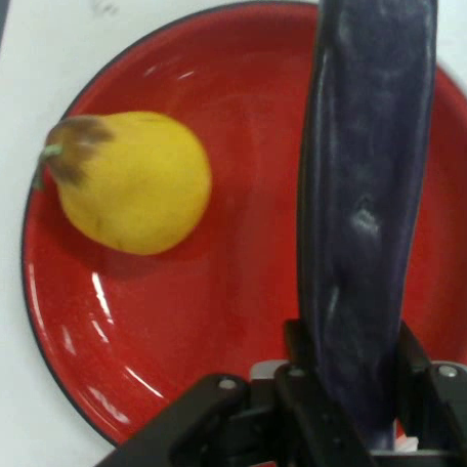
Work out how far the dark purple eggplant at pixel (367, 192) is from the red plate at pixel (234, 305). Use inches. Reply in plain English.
That's roughly 7.4 inches.
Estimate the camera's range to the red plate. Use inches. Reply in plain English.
Close to 13.2 inches.
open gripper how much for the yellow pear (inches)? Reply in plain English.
Best guess: 3.2 inches.
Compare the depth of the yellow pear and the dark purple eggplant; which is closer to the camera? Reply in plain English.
The dark purple eggplant, by the look of it.
